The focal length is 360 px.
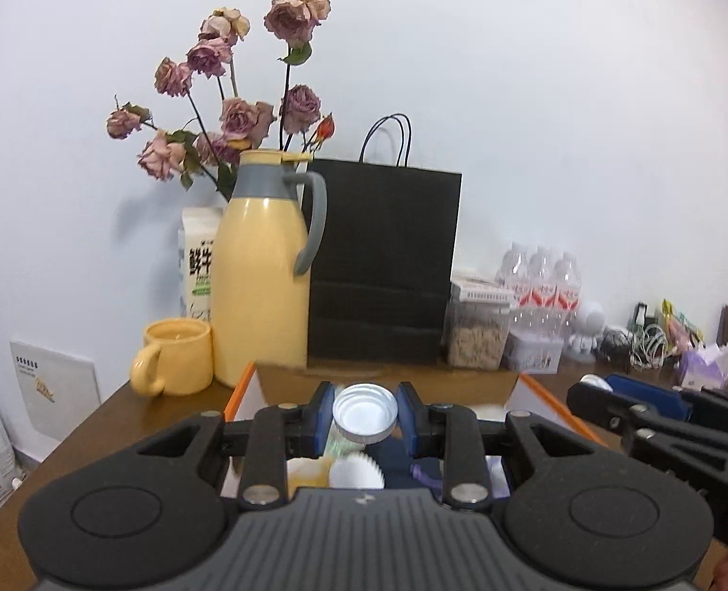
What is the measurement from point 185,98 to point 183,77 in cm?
21.6

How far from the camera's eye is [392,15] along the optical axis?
0.566 meters

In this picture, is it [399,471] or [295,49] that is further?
[295,49]

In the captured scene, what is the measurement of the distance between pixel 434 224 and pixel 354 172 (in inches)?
6.06

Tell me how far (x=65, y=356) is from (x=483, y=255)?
3.538 ft

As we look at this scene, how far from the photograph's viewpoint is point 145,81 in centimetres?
57.8

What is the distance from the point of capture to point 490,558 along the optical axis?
0.041 m

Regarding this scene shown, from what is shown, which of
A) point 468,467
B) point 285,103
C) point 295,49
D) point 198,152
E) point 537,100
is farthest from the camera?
point 537,100

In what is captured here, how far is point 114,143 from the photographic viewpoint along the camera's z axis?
1.994 ft

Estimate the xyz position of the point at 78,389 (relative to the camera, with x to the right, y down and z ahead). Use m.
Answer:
(-0.792, 0.254, 0.722)

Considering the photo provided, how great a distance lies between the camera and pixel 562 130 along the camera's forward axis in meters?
0.627

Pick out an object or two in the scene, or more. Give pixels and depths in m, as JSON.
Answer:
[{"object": "open cardboard box", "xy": [526, 395], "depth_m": 0.387}, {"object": "shallow round silver metal lid", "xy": [365, 412], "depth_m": 0.129}, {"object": "yellow jug", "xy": [262, 290], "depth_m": 0.427}]

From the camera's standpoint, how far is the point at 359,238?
56.8 centimetres

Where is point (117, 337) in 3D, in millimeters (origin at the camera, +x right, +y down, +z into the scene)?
(-595, 97, 704)

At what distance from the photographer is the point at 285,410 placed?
0.102 metres

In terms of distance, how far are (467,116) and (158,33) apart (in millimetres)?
730

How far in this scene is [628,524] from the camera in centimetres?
3.9
